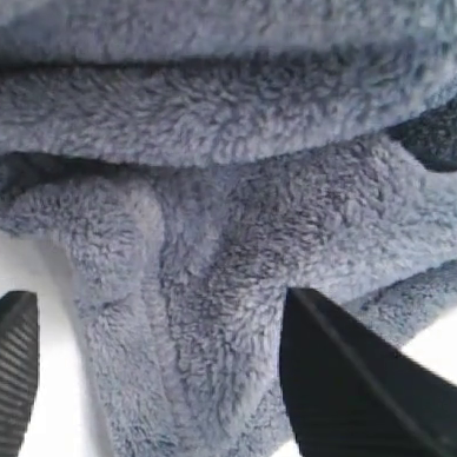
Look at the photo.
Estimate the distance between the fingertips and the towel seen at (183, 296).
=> 3.2 centimetres.
